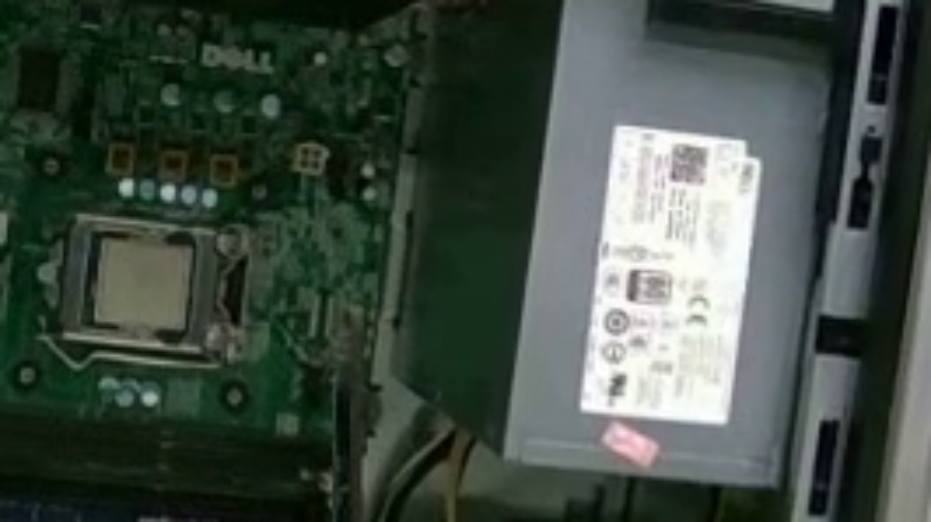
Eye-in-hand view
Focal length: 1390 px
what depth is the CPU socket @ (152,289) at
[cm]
49.6 centimeters from the camera.

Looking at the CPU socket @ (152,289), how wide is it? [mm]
Roughly 45 millimeters.

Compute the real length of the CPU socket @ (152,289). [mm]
About 64 millimeters, I think.

